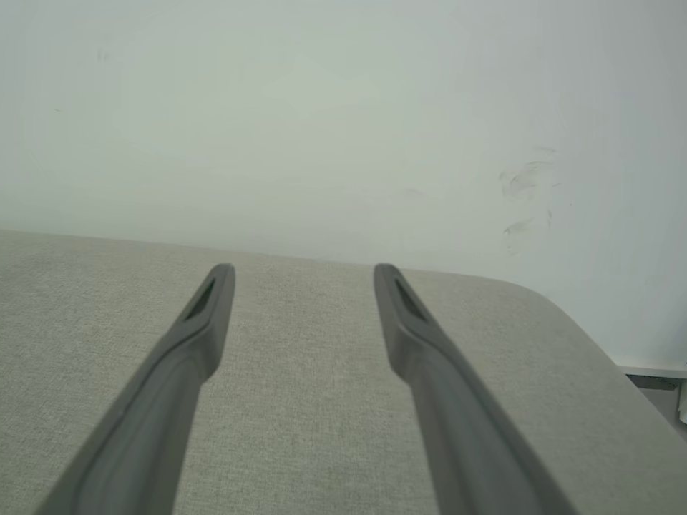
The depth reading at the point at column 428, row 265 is 70.7 cm.
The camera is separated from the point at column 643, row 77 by 56.9 cm.
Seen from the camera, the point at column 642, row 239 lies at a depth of 69.4 cm.
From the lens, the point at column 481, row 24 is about 52.9 cm away.
